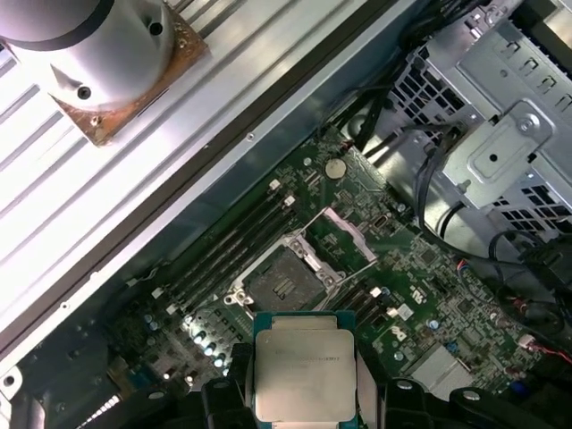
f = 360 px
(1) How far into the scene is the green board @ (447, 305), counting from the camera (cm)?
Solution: Roughly 33.7 centimetres.
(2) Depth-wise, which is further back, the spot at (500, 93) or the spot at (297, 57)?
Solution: The spot at (297, 57) is farther.
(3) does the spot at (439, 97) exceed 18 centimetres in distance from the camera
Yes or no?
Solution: yes
